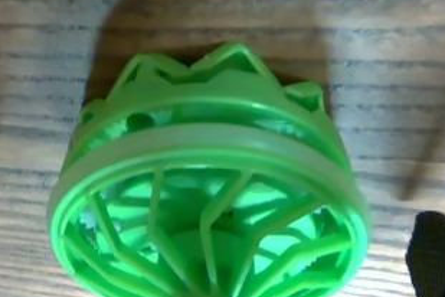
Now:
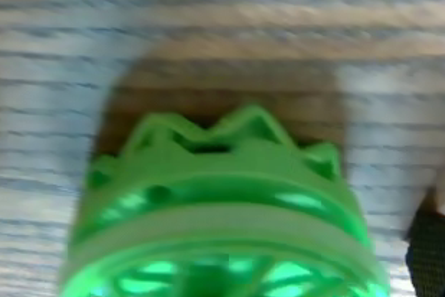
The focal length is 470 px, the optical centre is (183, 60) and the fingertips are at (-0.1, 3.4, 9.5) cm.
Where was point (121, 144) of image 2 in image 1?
[111, 86]
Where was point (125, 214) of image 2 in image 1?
[108, 141]
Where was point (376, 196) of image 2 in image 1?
[366, 140]
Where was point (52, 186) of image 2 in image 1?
[50, 133]
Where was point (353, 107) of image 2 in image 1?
[333, 45]
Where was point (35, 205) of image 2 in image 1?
[35, 153]
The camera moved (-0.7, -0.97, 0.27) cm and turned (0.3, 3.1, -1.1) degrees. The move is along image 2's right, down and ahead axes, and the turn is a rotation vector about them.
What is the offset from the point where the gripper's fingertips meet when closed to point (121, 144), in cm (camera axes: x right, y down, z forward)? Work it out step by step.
Same point in image 1: (111, 86)
Lens distortion: small
Corrected for the turn = (111, 86) rotated by (-0.3, -3.1, 1.1) degrees = (84, 87)
Parallax in y = 87 − 144 = -57 px
Pixels from centre = 87 − 60 = 27 px
Depth = (focal length × move down − pixels from centre × move ahead) ÷ parallax = (470 × (-0.97) − 27 × 0.27) ÷ (-57) = (-455.9 − 7.29) ÷ (-57) = -463.19 ÷ (-57) = 8.1 cm
Right of the camera = (x − centre x) × depth ÷ focal length = (121 − 183) × 8.1 ÷ 470 = -1.1 cm
Down from the camera = (y − centre y) × depth ÷ focal length = (144 − 60) × 8.1 ÷ 470 = 1.4 cm
Offset = (right, down, depth) − fingertips = (-1.1, 1.4, 8.1) − (-0.1, 3.4, 9.5) = (-1.0, -2.0, -1.4) cm
Would closing now pinch that exact spot? no
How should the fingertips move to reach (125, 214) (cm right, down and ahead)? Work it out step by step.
Same point in image 1: (108, 141)
Lens distortion: small
Corrected for the turn = (108, 141) rotated by (-0.3, -3.1, 1.1) degrees = (80, 143)
Parallax in y = 143 − 214 = -71 px
Pixels from centre = 143 − 60 = 83 px
Depth = (focal length × move down − pixels from centre × move ahead) ÷ parallax = (470 × (-0.97) − 83 × 0.27) ÷ (-71) = (-455.9 − 22.41) ÷ (-71) = -478.31 ÷ (-71) = 6.7 cm
Right of the camera = (x − centre x) × depth ÷ focal length = (125 − 183) × 6.7 ÷ 470 = -0.8 cm
Down from the camera = (y − centre y) × depth ÷ focal length = (214 − 60) × 6.7 ÷ 470 = 2.2 cm
Offset = (right, down, depth) − fingertips = (-0.8, 2.2, 6.7) − (-0.1, 3.4, 9.5) = (-0.7, -1.2, -2.8) cm
Would closing now pinch that exact spot? no
